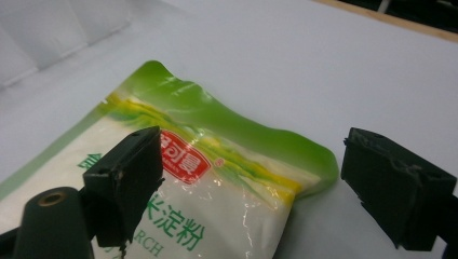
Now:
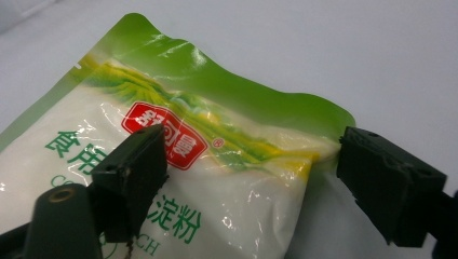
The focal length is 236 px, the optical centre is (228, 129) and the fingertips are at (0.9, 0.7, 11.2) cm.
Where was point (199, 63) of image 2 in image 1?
[204, 100]
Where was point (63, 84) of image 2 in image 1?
[91, 116]
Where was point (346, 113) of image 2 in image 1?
[327, 152]
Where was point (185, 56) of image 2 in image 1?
[192, 94]
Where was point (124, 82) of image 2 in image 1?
[141, 115]
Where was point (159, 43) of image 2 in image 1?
[171, 84]
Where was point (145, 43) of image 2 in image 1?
[159, 84]
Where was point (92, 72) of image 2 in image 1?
[115, 107]
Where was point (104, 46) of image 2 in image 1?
[126, 86]
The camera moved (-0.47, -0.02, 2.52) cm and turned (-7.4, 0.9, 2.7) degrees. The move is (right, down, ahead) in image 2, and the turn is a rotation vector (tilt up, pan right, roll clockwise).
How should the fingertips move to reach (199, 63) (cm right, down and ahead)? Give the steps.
In image 1: (204, 100)
Lens distortion: small
Without the rotation = (204, 100) rotated by (7.4, -0.9, -2.7) degrees = (198, 70)
Shift in y = 70 - 63 = 7 px, too small to triangulate
Depth by eye ≈ 13.2 cm
Right of the camera = (x - centre x) × depth / focal length = (199 - 228) × 13.2 / 236 = -1.6 cm
Down from the camera = (y - centre y) × depth / focal length = (63 - 129) × 13.2 / 236 = -3.7 cm
From the fingertips = (right, down, depth) - fingertips = (-1.6, -3.7, 13.2) - (0.9, 0.7, 11.2) = (-2.5, -4.4, 2.0) cm
Would the fingertips close on that exact spot? no
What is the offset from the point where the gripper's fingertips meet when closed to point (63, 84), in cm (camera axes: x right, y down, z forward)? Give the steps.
In image 1: (91, 116)
Lens distortion: small
Without the rotation = (91, 116) rotated by (7.4, -0.9, -2.7) degrees = (83, 92)
Shift in x = 83 - 63 = 20 px
Pixels from centre = 83 - 228 = -145 px
Depth = (focal length × move right - pixels from centre × move ahead) / shift = (236 × (-0.47) - (-145) × 2.52) / 20 = (-110.92 - (-365.4)) / 20 = 254.48 / 20 = 12.7 cm
Right of the camera = (x - centre x) × depth / focal length = (63 - 228) × 12.7 / 236 = -8.9 cm
Down from the camera = (y - centre y) × depth / focal length = (84 - 129) × 12.7 / 236 = -2.4 cm
From the fingertips = (right, down, depth) - fingertips = (-8.9, -2.4, 12.7) - (0.9, 0.7, 11.2) = (-9.8, -3.1, 1.5) cm
Would the fingertips close on that exact spot? no
